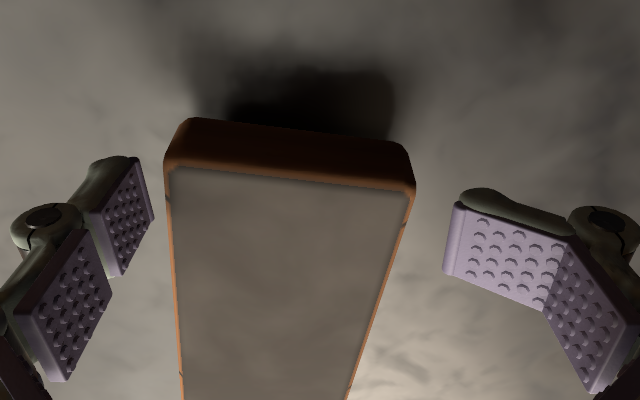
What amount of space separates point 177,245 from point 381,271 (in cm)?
7.1

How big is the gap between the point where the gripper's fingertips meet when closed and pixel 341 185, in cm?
0.9

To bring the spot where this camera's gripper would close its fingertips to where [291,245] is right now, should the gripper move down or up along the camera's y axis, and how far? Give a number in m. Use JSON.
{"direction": "down", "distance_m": 0.018}

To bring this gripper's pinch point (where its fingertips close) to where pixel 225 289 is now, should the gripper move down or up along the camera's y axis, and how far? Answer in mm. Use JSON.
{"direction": "down", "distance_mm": 36}

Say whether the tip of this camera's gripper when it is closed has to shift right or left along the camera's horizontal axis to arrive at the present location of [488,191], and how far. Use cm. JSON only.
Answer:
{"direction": "right", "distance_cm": 4.4}

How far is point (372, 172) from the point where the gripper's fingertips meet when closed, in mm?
19

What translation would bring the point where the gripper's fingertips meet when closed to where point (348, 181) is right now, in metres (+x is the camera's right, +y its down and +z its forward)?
(0.010, -0.003, 0.002)

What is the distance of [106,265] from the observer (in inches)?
4.82

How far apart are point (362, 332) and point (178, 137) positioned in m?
0.103

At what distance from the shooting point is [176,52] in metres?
0.156

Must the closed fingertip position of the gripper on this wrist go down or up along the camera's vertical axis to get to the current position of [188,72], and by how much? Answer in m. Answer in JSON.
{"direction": "up", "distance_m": 0.041}

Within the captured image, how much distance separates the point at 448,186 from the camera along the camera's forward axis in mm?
188

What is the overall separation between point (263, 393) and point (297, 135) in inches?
4.97

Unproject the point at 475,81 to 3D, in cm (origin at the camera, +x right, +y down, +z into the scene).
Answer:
(5.4, -4.1, 16.3)

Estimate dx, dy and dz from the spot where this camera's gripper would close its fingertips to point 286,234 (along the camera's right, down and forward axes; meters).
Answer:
(-0.009, 0.014, 0.013)

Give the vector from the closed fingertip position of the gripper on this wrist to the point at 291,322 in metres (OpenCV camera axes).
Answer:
(-0.009, 0.051, 0.041)

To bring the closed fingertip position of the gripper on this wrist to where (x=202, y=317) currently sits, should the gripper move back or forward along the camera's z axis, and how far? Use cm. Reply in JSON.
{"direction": "forward", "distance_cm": 4.0}

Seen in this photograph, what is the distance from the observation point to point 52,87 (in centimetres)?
16.3

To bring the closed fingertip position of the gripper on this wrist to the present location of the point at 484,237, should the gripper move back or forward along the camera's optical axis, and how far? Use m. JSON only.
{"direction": "back", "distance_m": 0.028}

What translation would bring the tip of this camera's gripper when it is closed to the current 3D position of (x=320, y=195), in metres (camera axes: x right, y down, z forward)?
(0.002, 0.002, 0.003)
